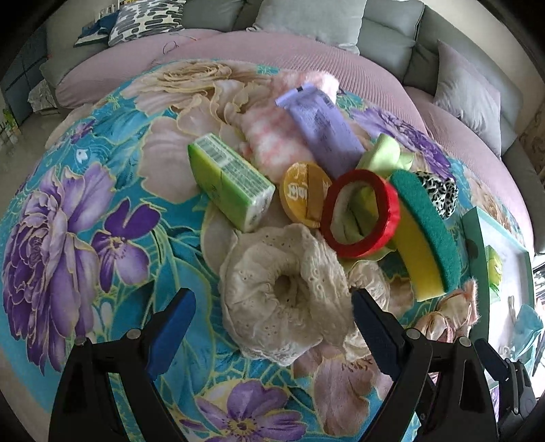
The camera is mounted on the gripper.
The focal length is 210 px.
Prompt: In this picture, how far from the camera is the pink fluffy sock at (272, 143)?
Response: 16 cm

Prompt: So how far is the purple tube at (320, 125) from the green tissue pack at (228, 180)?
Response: 9 cm

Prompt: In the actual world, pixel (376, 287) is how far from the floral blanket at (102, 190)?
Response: 24 cm

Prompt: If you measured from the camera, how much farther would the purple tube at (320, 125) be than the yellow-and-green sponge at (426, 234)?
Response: 4 cm

